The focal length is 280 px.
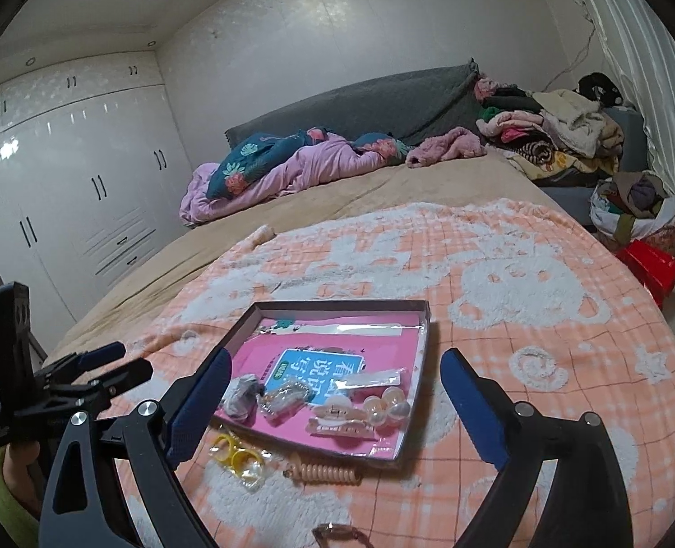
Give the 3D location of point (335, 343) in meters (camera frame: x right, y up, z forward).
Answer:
(-0.004, -0.100, 0.390)

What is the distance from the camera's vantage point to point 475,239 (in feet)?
1.764

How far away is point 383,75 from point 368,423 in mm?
2265

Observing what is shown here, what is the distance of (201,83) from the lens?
2.097 m

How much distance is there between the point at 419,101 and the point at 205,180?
5.269 feet

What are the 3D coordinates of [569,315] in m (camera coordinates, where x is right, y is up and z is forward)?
(0.319, -0.056, 0.278)

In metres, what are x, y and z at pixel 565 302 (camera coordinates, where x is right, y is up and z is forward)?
(0.330, -0.041, 0.299)

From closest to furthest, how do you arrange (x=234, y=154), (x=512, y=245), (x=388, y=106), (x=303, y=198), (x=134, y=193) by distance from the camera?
1. (x=512, y=245)
2. (x=303, y=198)
3. (x=234, y=154)
4. (x=388, y=106)
5. (x=134, y=193)

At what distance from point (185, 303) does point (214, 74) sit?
2596mm

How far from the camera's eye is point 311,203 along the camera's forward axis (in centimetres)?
119.1

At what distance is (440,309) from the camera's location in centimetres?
39.0

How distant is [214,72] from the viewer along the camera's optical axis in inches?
78.83

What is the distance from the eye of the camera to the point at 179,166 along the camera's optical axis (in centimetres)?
251.5

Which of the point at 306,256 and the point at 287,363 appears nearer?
the point at 287,363

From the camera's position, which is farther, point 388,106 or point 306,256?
point 388,106

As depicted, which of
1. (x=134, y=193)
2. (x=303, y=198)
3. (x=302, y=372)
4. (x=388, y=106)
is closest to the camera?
(x=302, y=372)

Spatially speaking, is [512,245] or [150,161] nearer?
[512,245]

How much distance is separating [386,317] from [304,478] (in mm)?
250

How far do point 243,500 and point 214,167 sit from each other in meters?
1.930

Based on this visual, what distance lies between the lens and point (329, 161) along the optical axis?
4.771 feet

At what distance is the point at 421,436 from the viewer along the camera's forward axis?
232 mm

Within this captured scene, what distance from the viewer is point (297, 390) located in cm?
31.3

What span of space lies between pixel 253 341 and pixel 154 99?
3183 mm
